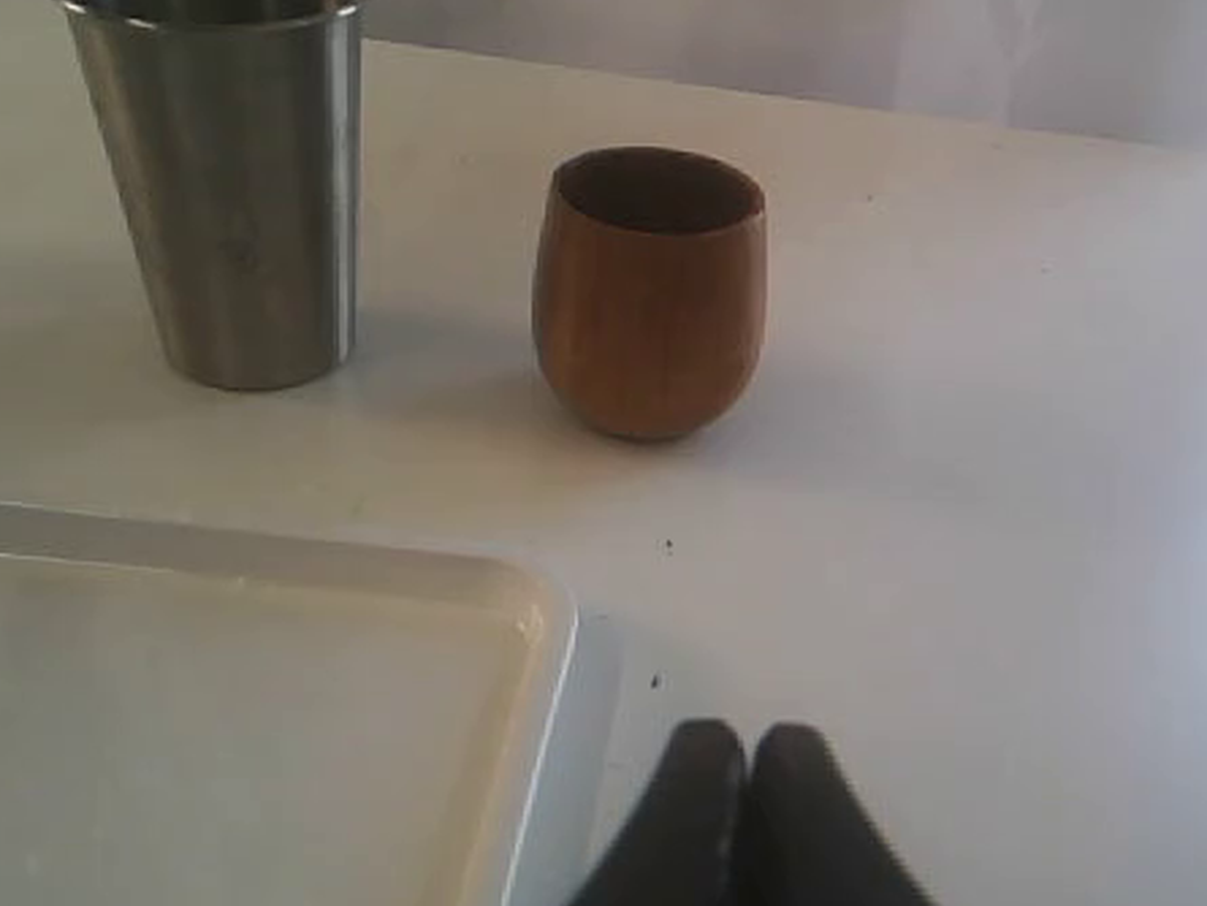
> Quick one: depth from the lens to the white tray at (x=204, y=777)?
approximately 12.3in
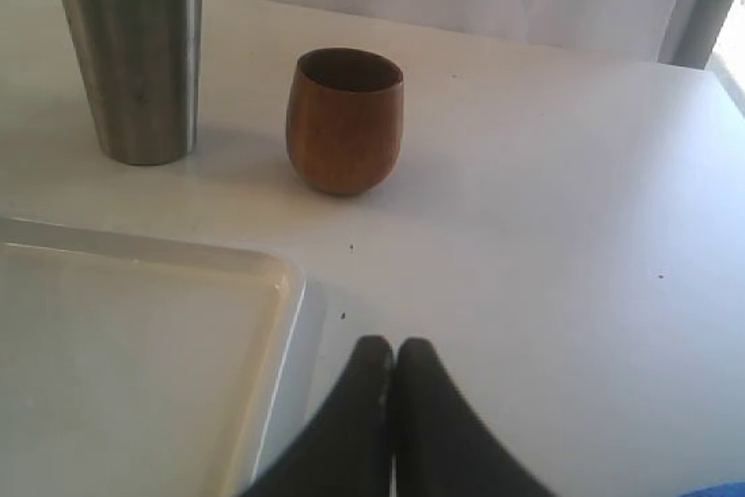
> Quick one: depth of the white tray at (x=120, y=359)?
approximately 12.3in
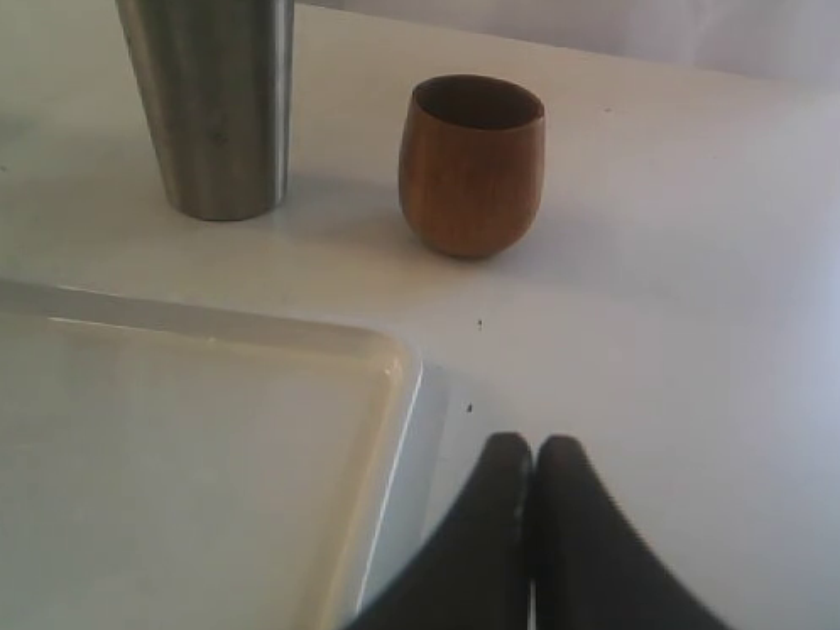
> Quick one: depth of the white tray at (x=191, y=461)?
approximately 12.3in
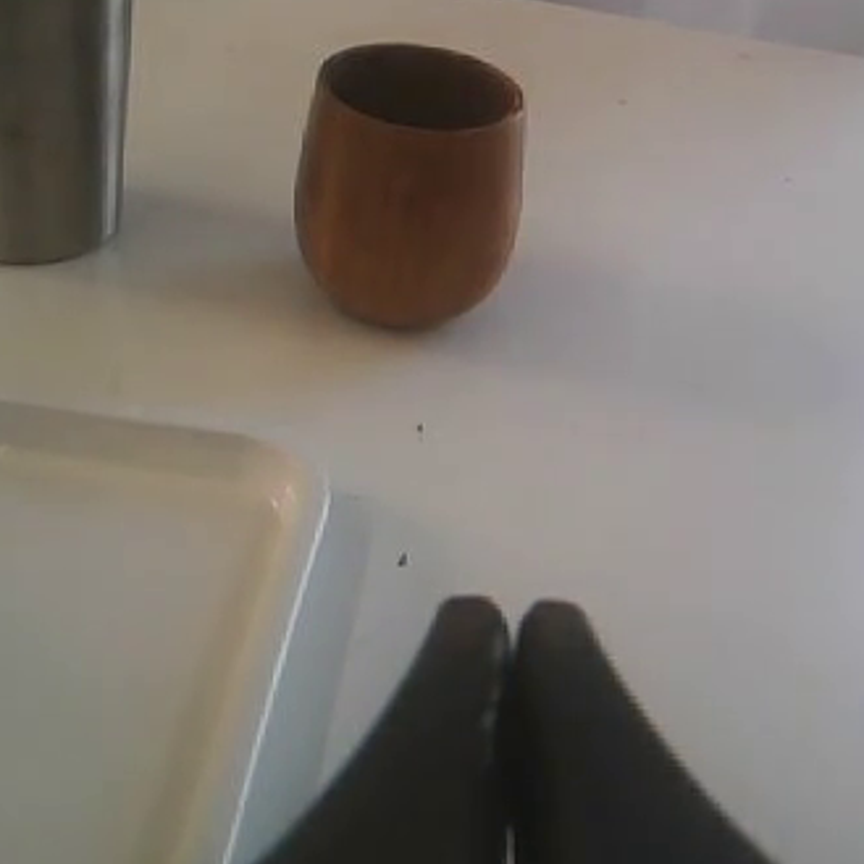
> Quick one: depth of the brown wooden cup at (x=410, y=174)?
approximately 15.5in
